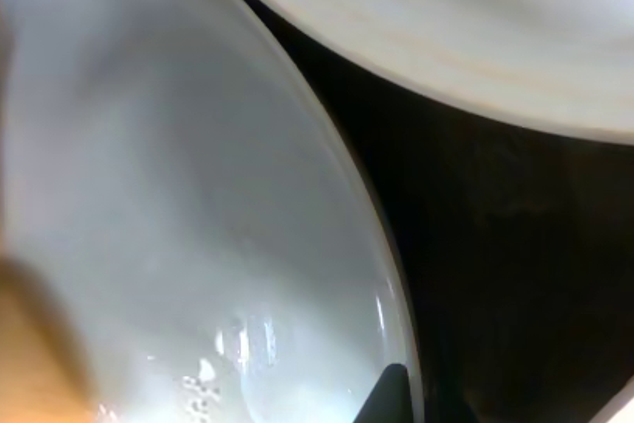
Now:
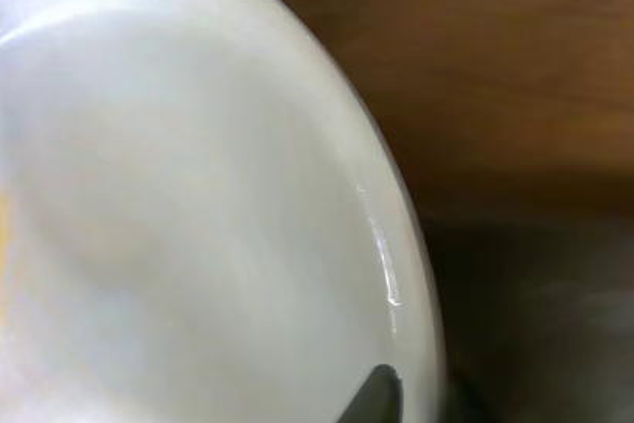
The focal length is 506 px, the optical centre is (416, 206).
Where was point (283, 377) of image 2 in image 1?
out of view
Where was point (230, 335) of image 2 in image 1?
out of view
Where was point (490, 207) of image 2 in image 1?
out of view
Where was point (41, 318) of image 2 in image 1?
out of view
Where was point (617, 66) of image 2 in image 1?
out of view
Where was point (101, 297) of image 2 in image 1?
out of view
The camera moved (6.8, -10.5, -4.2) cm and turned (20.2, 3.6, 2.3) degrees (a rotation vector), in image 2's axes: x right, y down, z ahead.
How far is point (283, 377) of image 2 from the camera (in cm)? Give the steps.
Same point in image 1: out of view, so can't triangulate
Estimated depth ≈ 12.0 cm
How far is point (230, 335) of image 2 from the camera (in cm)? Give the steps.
Same point in image 1: out of view, so can't triangulate
Estimated depth ≈ 12.4 cm
